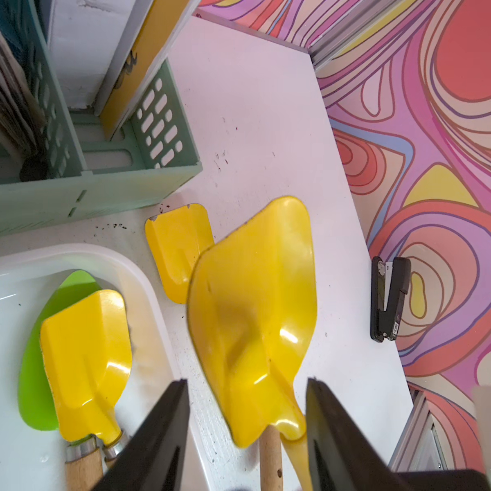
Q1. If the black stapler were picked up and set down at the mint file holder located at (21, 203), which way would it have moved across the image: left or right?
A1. left

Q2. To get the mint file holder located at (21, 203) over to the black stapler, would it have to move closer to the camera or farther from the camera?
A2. farther

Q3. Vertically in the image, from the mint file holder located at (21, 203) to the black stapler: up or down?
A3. down

